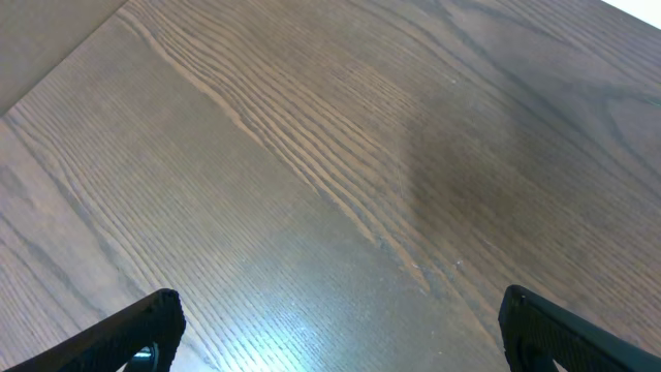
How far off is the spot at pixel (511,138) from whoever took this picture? 327 millimeters
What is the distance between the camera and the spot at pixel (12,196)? 375 millimeters
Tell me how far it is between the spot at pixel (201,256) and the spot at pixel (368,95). 237 millimeters
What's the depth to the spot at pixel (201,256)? 332 millimeters
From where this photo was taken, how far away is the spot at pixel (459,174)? 324 millimeters
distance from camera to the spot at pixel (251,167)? 350 millimeters
